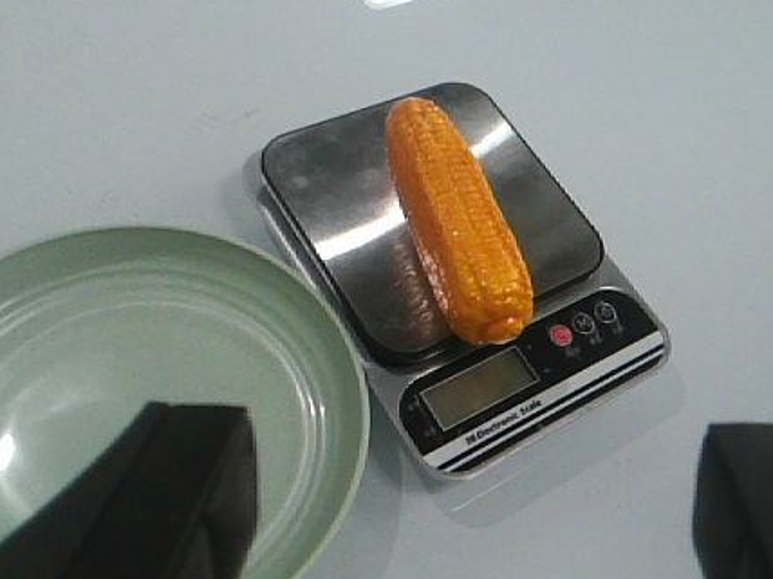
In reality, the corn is 4.0cm wide.
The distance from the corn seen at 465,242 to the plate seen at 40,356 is 19.1cm.
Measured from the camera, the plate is 38.9cm away.
